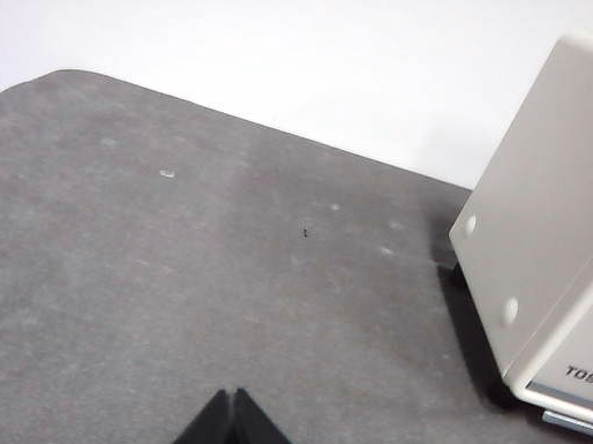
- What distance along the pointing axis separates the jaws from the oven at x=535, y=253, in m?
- ~0.204 m.
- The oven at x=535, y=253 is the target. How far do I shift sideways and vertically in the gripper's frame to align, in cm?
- Right: 18.5 cm, then down: 2.8 cm.
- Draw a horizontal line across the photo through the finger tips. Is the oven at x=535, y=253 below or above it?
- Above.
